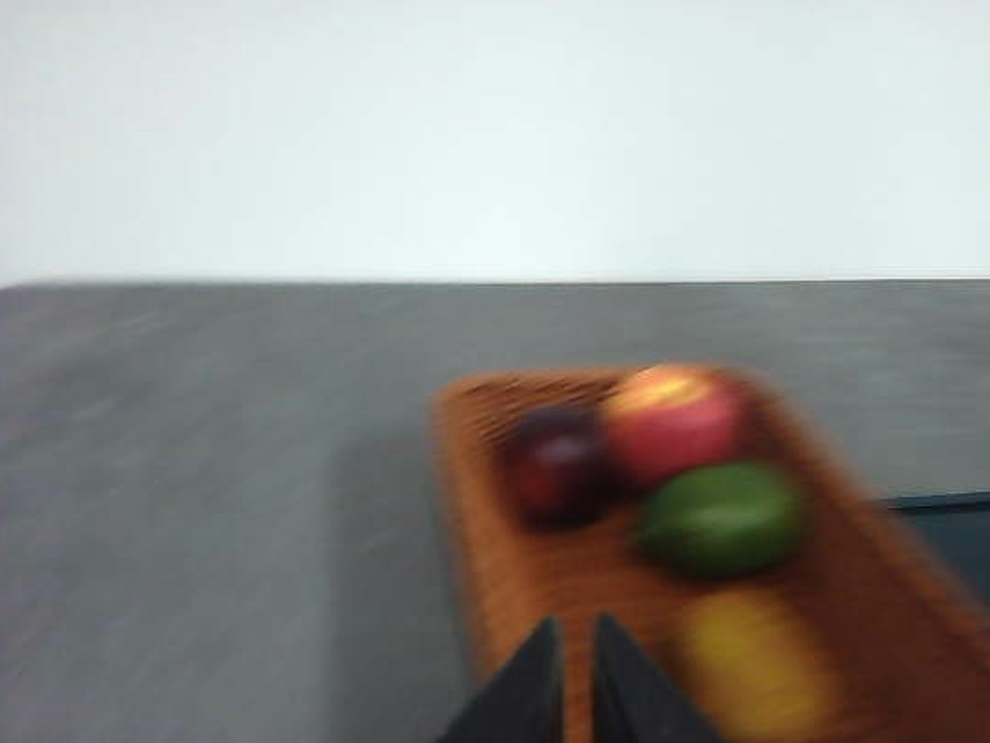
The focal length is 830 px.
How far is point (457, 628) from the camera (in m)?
0.386
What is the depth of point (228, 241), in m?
0.688
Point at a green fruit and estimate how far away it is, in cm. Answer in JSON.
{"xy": [721, 521], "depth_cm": 38.8}
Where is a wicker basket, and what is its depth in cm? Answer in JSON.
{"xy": [954, 729], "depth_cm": 31.5}
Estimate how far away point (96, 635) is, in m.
0.366
